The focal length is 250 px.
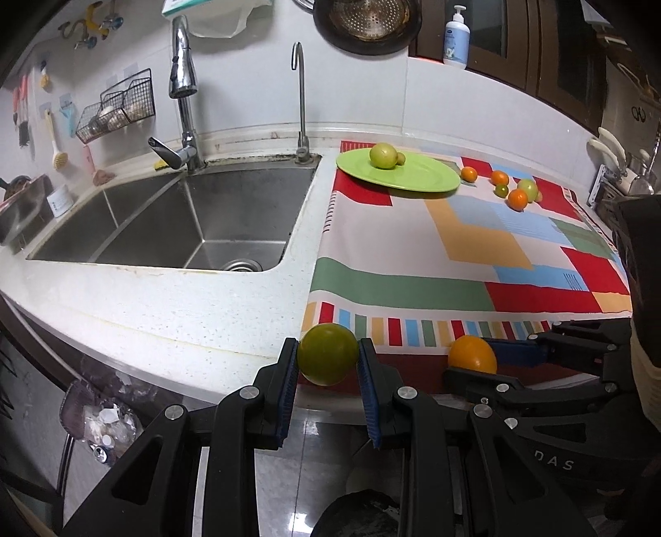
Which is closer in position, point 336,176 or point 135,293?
point 135,293

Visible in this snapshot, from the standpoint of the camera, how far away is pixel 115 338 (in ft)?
0.56

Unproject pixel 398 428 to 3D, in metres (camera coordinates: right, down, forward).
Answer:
(0.022, 0.045, 0.066)

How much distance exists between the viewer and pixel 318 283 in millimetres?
202

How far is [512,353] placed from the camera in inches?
5.28

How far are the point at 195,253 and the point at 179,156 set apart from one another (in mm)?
254

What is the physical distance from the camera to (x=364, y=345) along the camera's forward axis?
11.2cm

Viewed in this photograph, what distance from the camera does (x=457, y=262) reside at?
24.0 centimetres

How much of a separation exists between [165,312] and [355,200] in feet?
0.86

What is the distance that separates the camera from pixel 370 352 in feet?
0.35

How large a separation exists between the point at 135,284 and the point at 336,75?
0.56 m

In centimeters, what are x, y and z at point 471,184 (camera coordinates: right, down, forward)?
(28.2, -18.9, 41.4)

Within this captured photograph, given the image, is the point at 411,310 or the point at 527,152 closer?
the point at 411,310

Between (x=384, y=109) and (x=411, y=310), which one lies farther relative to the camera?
(x=384, y=109)

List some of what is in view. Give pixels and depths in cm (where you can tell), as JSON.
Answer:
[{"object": "steel double sink", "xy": [231, 215], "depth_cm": 57.2}, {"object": "green fruit", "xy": [327, 354], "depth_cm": 10.5}, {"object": "green plate", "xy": [417, 176], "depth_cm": 40.6}, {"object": "patchwork cloth", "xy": [455, 256], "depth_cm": 24.7}, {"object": "dish rack", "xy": [628, 182]}, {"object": "yellow-green fruit", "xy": [382, 155], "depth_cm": 39.4}]

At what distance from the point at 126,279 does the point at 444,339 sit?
0.33m

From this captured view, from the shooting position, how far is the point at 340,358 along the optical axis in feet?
0.34

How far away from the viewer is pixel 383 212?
0.31 metres
